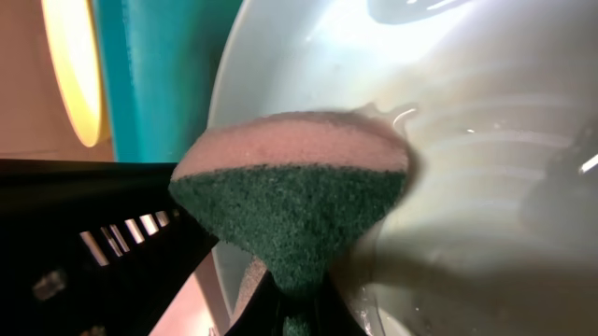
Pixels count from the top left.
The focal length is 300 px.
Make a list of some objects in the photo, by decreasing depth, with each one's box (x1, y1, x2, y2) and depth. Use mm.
1. yellow bowl: [42, 0, 110, 147]; 311 mm
2. teal plastic tray: [93, 0, 242, 162]; 174 mm
3. white plate: [209, 0, 598, 336]; 65 mm

